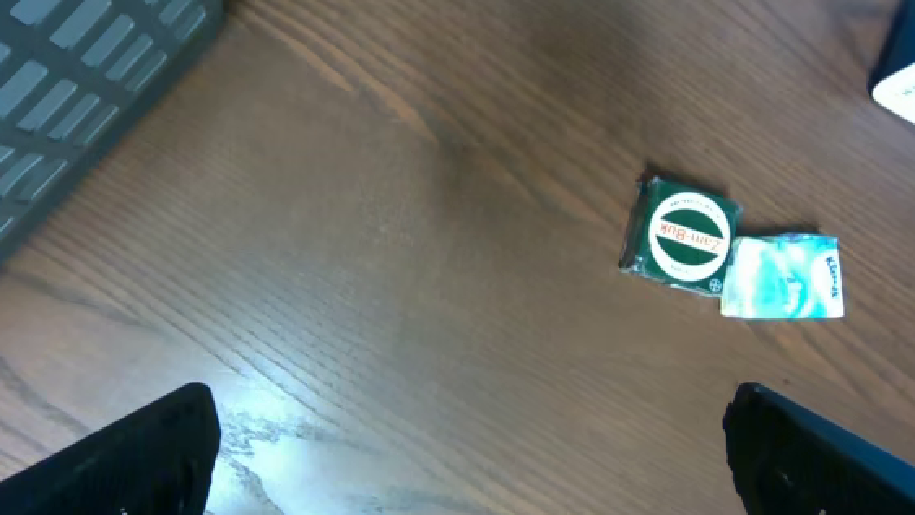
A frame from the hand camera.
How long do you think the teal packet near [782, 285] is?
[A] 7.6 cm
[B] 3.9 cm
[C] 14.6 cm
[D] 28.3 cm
A
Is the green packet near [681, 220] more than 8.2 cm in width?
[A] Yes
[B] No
B
